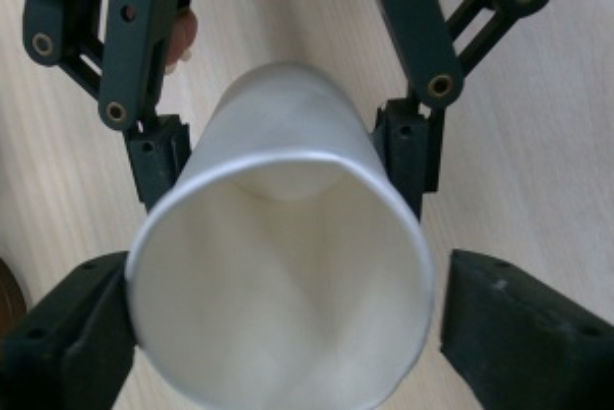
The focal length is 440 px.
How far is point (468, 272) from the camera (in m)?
0.09
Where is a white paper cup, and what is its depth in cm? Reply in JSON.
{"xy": [280, 280], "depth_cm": 12.6}
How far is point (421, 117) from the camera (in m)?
0.10
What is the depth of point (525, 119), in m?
0.18
